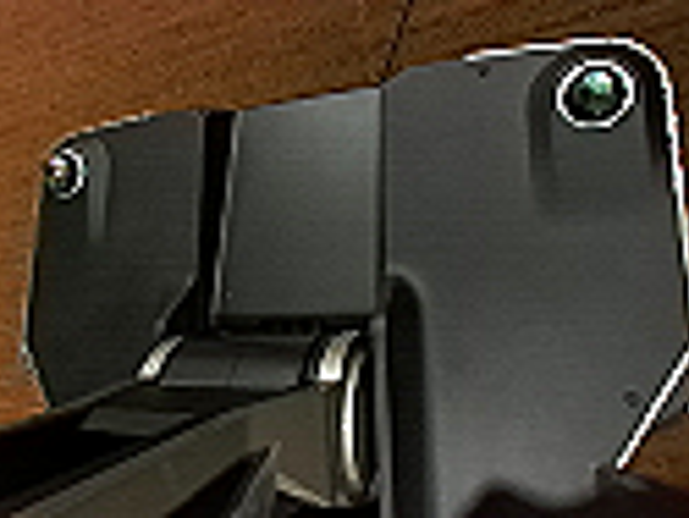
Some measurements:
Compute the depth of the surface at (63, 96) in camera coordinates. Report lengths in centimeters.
92.5 centimeters
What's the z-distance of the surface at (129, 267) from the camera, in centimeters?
53.1 centimeters
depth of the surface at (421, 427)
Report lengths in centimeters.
39.8 centimeters
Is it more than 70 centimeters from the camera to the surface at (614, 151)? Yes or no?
no
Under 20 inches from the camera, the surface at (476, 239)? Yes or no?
yes
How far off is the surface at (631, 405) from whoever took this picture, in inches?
14.5 inches
